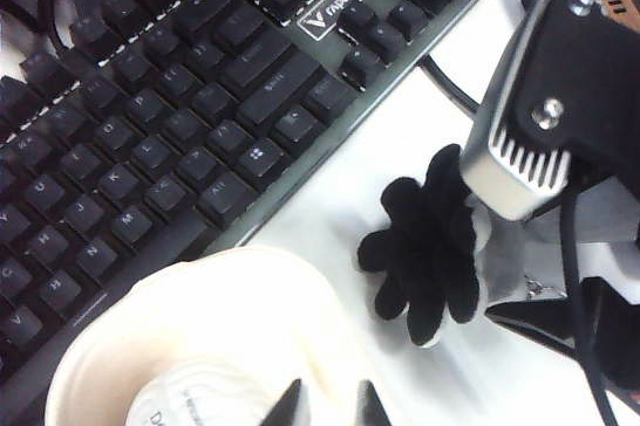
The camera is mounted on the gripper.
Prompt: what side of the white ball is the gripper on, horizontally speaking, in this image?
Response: right

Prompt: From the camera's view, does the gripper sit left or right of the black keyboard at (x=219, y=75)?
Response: right

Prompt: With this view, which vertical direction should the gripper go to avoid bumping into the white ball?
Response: up

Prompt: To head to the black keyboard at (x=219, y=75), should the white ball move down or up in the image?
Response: up

